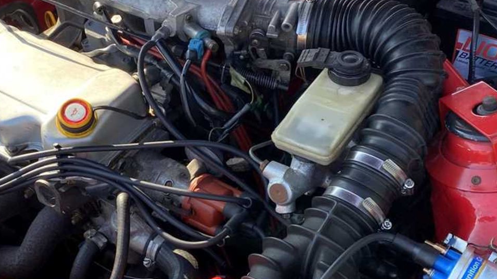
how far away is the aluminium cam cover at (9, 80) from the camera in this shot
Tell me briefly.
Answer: 4.5 ft from the camera.
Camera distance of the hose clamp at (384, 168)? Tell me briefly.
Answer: Roughly 3.8 ft.
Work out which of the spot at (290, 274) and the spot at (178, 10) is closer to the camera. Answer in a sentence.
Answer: The spot at (290, 274) is the nearer one.
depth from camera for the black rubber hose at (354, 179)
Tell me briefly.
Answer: Somewhere near 3.8 ft.
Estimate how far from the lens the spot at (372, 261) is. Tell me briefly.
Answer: Estimated at 4.0 ft.
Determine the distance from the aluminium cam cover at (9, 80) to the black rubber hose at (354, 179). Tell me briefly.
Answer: Looks like 1.5 ft.
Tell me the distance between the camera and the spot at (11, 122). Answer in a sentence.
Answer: It's roughly 4.3 ft from the lens.
